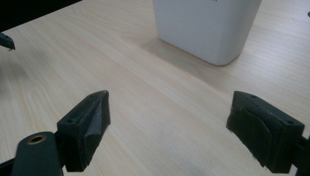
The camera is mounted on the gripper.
distance from camera to the holder at [206, 25], in cm? No need to be exact. Answer in JSON. Answer: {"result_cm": 20}
Give the depth of the spot at [174, 124] relative to the camera. Measure in cm. No need to be exact. Answer in JSON. Answer: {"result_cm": 18}
What's the distance from my viewpoint to the spot at [99, 75], in cm? No need to be exact. Answer in JSON. Answer: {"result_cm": 25}
i need the depth for the spot at [66, 24]
Measure in cm. No need to be exact. Answer in JSON. Answer: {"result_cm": 38}
